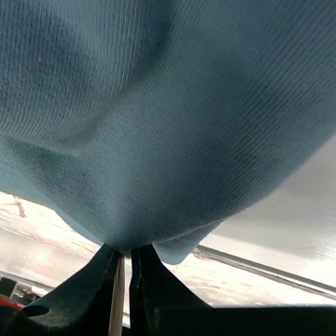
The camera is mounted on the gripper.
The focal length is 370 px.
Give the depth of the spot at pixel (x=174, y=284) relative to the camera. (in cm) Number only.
8.9
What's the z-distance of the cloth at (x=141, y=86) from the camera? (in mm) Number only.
78
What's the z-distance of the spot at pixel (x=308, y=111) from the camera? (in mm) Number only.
72
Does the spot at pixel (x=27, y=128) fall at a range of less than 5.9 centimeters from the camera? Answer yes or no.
No.
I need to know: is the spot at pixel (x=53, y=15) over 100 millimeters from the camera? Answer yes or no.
No.
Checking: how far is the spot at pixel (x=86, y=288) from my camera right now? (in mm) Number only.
86
